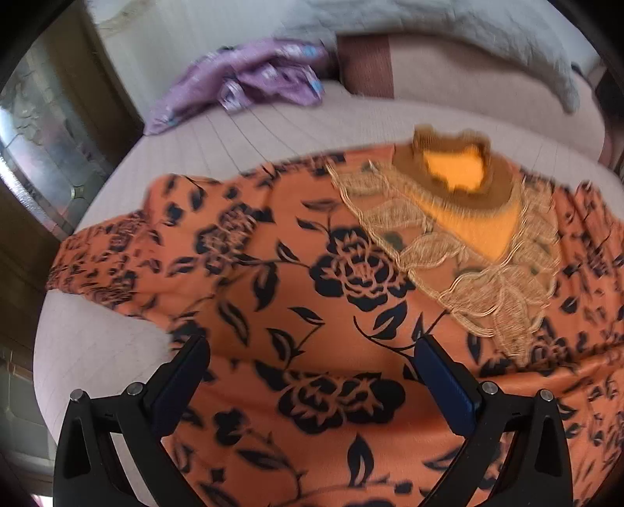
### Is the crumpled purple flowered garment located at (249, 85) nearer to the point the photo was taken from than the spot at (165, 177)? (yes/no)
No

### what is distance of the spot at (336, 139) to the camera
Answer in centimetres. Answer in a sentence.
The image puts the spot at (336, 139) at a depth of 27.8 cm.

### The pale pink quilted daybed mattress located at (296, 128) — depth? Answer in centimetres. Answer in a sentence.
The z-distance from the camera to the pale pink quilted daybed mattress located at (296, 128) is 30.7 cm.

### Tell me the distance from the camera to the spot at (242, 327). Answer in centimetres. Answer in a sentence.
From the viewpoint of this photo, the spot at (242, 327) is 15.3 cm away.

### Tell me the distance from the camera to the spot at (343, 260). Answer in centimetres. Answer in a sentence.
The image puts the spot at (343, 260) at a depth of 17.0 cm.

